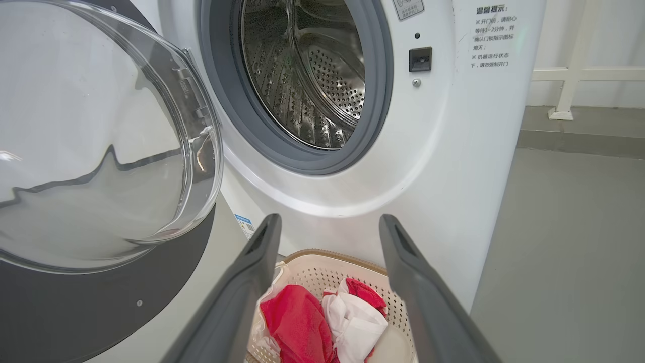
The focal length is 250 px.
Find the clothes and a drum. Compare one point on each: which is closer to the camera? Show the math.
Clothes: pixel (303, 312), depth ≈ 42.0 cm
Drum: pixel (303, 76), depth ≈ 71.3 cm
Compare the depths: 42.0 < 71.3
Answer: clothes
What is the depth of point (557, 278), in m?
0.511
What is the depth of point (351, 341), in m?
0.419
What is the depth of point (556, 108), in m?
0.871
